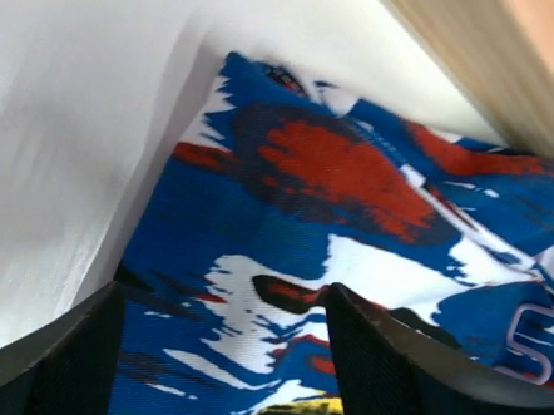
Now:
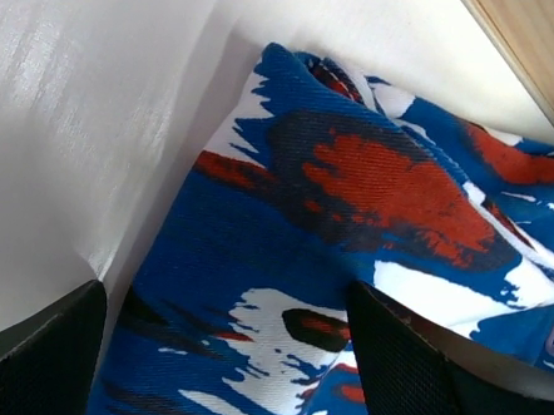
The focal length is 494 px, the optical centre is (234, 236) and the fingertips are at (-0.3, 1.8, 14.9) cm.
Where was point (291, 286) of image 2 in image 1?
[257, 252]
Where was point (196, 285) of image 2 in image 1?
[176, 254]
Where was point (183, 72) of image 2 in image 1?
[160, 77]
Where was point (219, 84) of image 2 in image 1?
[191, 88]
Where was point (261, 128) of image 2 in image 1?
[225, 119]
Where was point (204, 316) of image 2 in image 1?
[183, 280]
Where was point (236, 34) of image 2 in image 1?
[204, 47]
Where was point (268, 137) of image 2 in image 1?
[231, 125]
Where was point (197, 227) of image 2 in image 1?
[175, 205]
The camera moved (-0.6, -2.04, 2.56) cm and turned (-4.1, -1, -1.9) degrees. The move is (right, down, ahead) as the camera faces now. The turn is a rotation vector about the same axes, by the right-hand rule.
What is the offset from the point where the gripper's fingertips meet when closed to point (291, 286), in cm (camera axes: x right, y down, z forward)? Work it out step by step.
In image 1: (257, 252)
Lens distortion: small
With the camera's turn undone = (257, 252) rotated by (4.1, 1, 1.9) degrees = (266, 218)
Parallax in y = 218 − 286 = -68 px
Pixels from centre = 218 − 236 = -18 px
Depth = (focal length × move down − pixels from centre × move ahead) / parallax = (494 × (-2.04) − (-18) × 2.56) / (-68) = (-1007.76 − (-46.08)) / (-68) = -961.68 / (-68) = 14.1 cm
Right of the camera = (x − centre x) × depth / focal length = (291 − 234) × 14.1 / 494 = 1.6 cm
Down from the camera = (y − centre y) × depth / focal length = (286 − 236) × 14.1 / 494 = 1.4 cm
Offset = (right, down, depth) − fingertips = (1.6, 1.4, 14.1) − (-0.3, 1.8, 14.9) = (1.9, -0.4, -0.8) cm
Is that point where the fingertips would close? yes
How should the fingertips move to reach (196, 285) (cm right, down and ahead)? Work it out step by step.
In image 1: (176, 254)
Lens distortion: small
With the camera's turn undone = (176, 254) rotated by (4.1, 1, 1.9) degrees = (185, 217)
Parallax in y = 217 − 285 = -68 px
Pixels from centre = 217 − 236 = -19 px
Depth = (focal length × move down − pixels from centre × move ahead) / parallax = (494 × (-2.04) − (-19) × 2.56) / (-68) = (-1007.76 − (-48.64)) / (-68) = -959.12 / (-68) = 14.1 cm
Right of the camera = (x − centre x) × depth / focal length = (196 − 234) × 14.1 / 494 = -1.1 cm
Down from the camera = (y − centre y) × depth / focal length = (285 − 236) × 14.1 / 494 = 1.4 cm
Offset = (right, down, depth) − fingertips = (-1.1, 1.4, 14.1) − (-0.3, 1.8, 14.9) = (-0.8, -0.4, -0.8) cm
Is that point where the fingertips would close? yes
